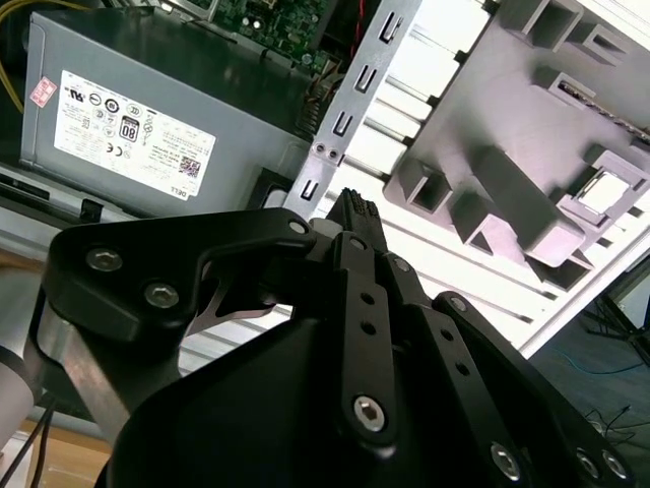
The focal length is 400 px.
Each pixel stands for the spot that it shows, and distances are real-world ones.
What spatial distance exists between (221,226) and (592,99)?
1.081 ft

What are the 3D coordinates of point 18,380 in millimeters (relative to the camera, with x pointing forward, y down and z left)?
(378, 132, 291)

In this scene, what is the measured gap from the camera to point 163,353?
7.5cm

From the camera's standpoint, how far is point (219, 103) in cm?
19.7

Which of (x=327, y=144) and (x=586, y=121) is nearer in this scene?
(x=327, y=144)

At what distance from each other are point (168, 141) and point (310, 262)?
0.442ft

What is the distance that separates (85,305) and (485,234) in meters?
0.391

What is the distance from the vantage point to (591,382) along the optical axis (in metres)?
1.771

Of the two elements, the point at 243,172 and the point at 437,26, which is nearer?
the point at 243,172

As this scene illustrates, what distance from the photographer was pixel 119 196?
22.5 centimetres

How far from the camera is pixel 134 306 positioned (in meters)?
0.069

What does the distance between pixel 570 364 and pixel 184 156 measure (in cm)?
196.5

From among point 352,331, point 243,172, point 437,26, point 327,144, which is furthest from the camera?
point 437,26

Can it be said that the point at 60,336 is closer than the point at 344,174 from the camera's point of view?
Yes

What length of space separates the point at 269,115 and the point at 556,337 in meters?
1.778

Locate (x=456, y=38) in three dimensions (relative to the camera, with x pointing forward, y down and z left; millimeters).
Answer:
(317, -162, -105)

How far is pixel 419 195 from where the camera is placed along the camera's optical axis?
35.9 centimetres

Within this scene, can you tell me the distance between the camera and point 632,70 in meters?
0.318

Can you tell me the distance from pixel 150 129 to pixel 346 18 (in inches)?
4.37

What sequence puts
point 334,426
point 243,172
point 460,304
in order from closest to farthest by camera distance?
point 334,426 → point 460,304 → point 243,172

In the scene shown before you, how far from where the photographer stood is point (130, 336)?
7.0cm

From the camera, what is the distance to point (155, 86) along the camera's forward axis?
0.194m

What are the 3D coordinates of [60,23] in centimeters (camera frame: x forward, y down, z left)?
(18.2, -10.0, 12.1)
